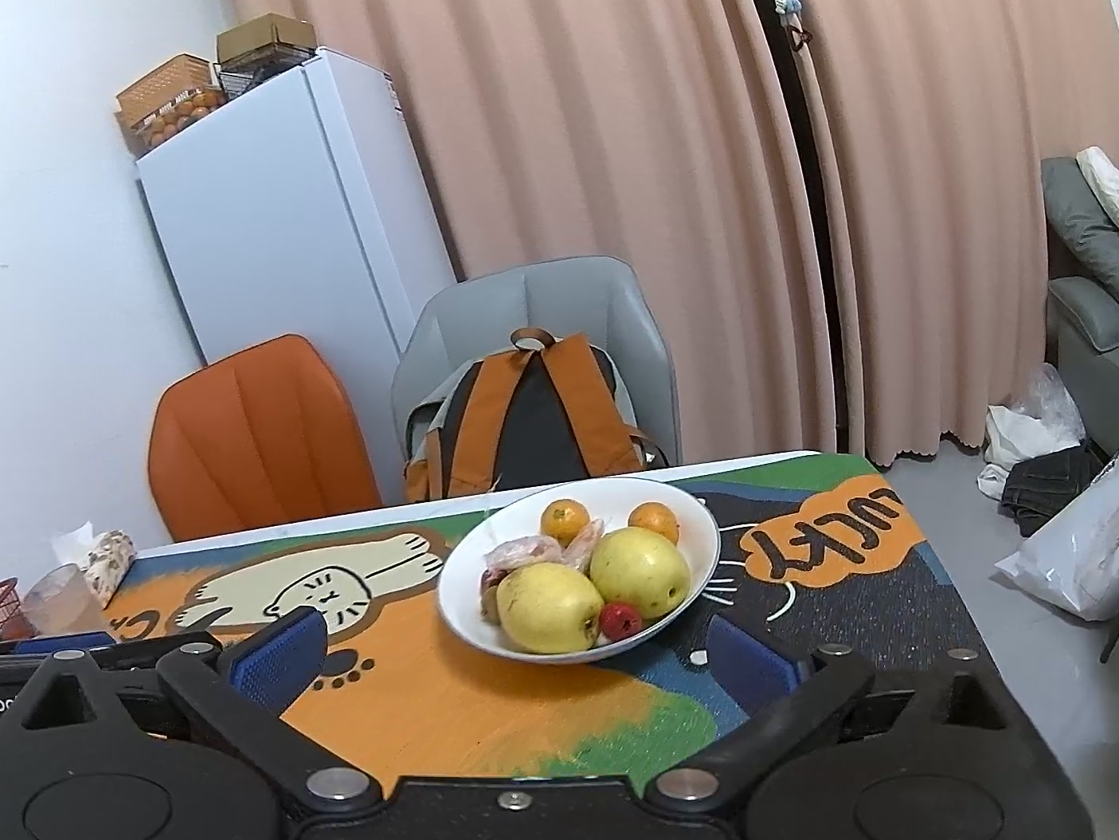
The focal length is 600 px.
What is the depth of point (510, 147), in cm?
138.4
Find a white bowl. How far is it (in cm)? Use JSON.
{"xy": [609, 499], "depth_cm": 48.7}
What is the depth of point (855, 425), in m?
1.54
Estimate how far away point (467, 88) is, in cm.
132.4
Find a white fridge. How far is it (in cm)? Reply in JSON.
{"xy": [291, 204], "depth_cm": 106.7}
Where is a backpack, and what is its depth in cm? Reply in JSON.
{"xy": [547, 413], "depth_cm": 82.6}
